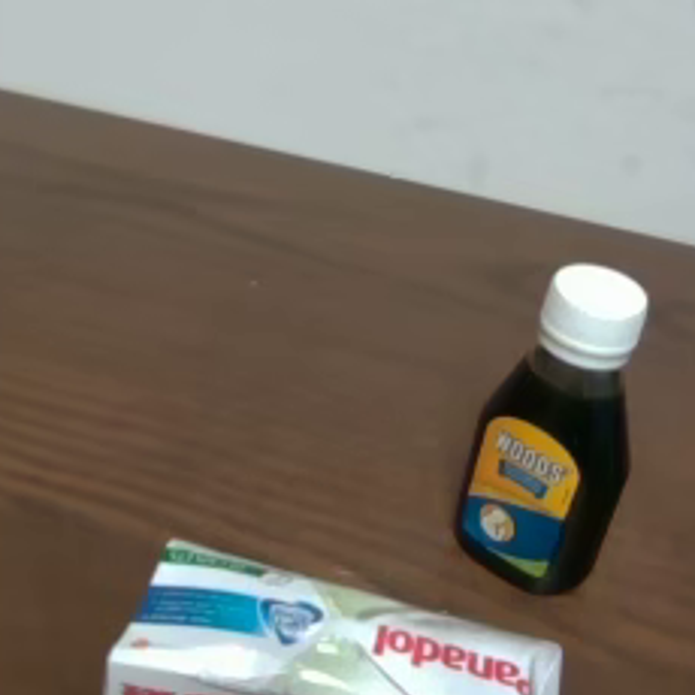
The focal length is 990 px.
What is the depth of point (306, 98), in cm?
61.4
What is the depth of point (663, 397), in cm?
46.2
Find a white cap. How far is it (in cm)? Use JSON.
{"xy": [587, 324], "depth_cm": 29.0}
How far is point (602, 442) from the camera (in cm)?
31.0
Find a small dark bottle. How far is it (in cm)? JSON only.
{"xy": [548, 472], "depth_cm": 31.5}
